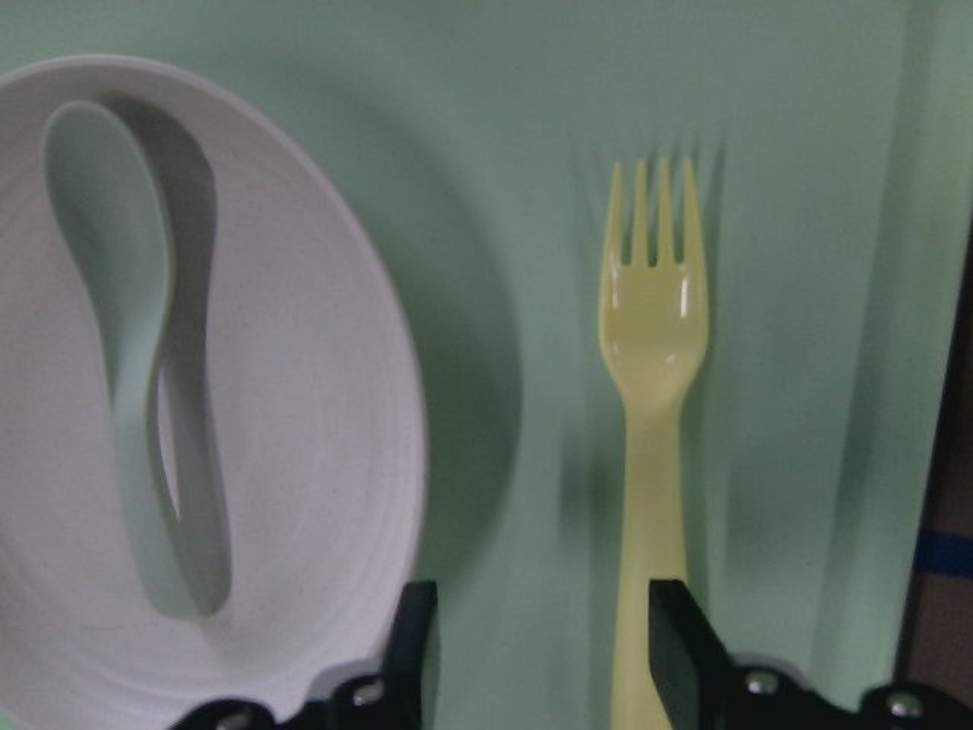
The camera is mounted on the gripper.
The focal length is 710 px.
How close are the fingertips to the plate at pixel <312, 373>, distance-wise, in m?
0.091 m

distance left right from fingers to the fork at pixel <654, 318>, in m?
right 0.028 m

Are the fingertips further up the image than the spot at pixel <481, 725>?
yes

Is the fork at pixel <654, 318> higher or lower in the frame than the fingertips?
higher

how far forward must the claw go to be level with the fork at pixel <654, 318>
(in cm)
1.9 cm

